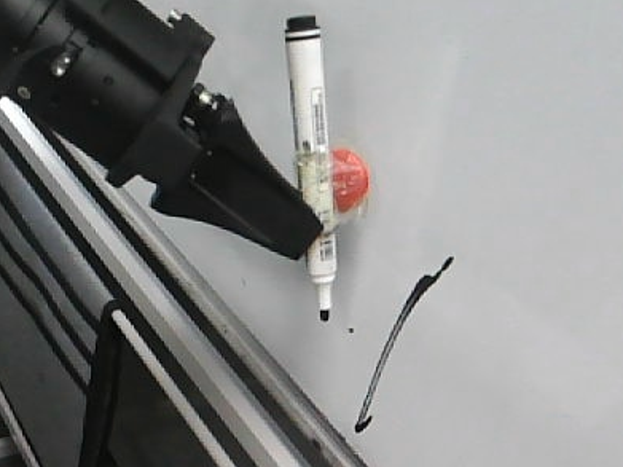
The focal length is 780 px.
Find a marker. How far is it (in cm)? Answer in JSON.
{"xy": [305, 56], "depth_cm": 32.6}
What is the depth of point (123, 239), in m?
0.61
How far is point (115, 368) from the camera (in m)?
0.68
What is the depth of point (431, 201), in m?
0.34
